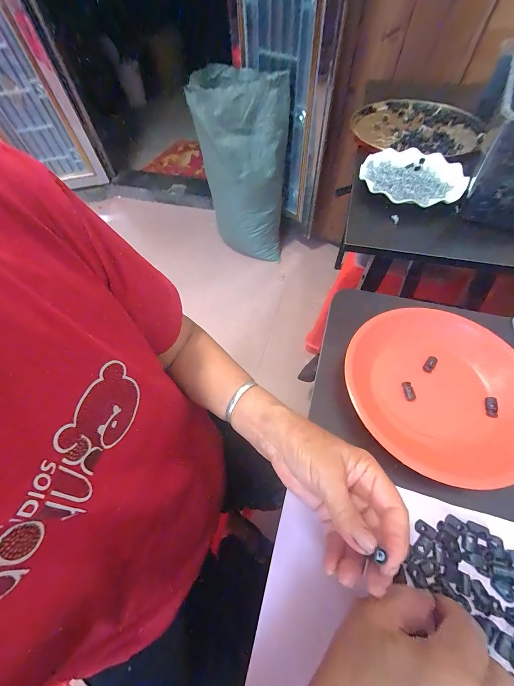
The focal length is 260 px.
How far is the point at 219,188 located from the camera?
51.44 inches

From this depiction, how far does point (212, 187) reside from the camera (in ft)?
4.35

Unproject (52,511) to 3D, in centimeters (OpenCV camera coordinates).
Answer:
(-12.7, 10.4, 16.4)

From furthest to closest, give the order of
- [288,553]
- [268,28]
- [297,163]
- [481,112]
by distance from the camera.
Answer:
[297,163], [268,28], [481,112], [288,553]

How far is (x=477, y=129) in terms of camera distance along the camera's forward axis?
0.60 m

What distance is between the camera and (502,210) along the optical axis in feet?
1.45

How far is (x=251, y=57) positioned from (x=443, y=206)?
45.61 inches

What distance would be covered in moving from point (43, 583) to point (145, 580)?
0.13 metres

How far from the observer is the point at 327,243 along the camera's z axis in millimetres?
1494

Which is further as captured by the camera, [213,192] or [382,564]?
[213,192]

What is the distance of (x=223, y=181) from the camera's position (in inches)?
50.01

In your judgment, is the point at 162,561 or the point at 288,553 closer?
the point at 288,553

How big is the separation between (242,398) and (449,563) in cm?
22.8

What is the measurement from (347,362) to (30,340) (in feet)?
0.91

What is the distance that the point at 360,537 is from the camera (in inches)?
7.26

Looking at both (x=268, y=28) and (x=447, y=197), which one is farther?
(x=268, y=28)

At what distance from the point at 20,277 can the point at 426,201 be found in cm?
55.8

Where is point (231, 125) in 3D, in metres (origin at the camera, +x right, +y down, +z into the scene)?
(-0.104, -0.902, 1.095)

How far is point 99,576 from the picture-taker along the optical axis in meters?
0.23

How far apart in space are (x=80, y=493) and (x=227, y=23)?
1.62 metres

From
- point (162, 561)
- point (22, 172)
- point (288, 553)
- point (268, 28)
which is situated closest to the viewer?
point (22, 172)

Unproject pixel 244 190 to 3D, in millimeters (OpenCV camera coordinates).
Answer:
(-61, -751, 1305)

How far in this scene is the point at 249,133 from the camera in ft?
3.71
